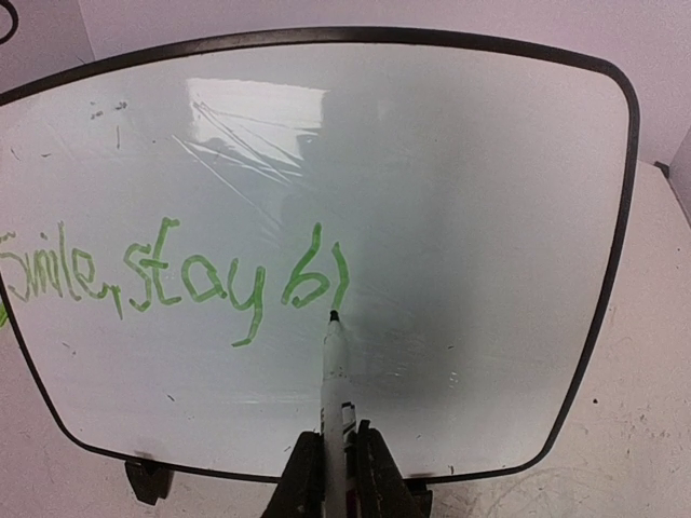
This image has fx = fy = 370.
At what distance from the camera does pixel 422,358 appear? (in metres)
0.144 m
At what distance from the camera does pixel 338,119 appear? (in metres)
0.113 m
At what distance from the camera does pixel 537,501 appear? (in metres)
0.177 m
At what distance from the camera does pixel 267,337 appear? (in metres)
0.142 m
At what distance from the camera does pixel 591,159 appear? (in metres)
0.113 m
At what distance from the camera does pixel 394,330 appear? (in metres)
0.140 m
